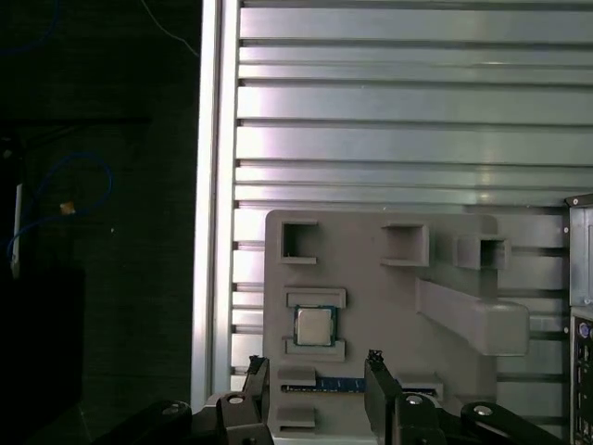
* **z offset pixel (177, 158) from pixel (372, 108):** 0.864 m
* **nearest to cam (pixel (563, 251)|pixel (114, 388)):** Pixel (563, 251)
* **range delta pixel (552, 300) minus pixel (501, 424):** 0.247 m
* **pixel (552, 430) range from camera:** 0.342 m
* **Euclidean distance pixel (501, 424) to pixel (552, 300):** 0.310 m
